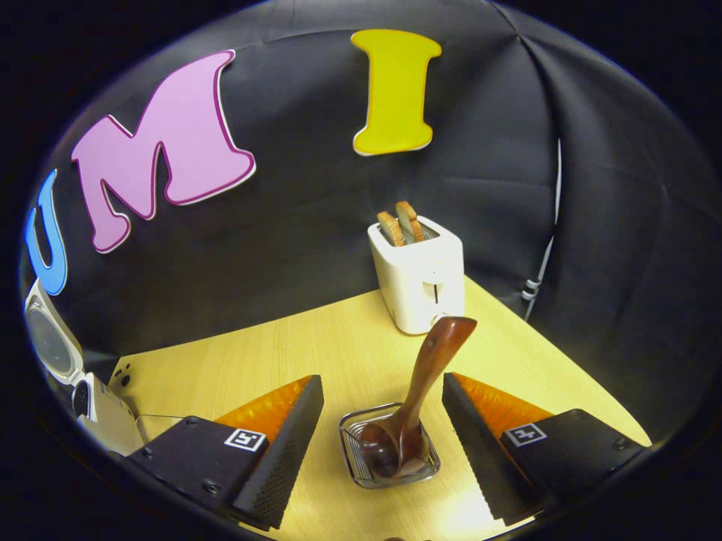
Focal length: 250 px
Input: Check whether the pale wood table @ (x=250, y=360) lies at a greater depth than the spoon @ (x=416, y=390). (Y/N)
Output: Y
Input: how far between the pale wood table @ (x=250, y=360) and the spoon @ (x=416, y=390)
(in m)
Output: Roughly 0.384 metres in a straight line.
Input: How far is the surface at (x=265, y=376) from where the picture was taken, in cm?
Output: 37.6 centimetres, roughly.
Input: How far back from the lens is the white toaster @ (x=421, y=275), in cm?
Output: The depth is 33.1 centimetres.
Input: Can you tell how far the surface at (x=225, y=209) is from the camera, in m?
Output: 0.334 metres or so.
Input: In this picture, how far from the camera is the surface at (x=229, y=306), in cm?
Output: I'd say 46.2 centimetres.
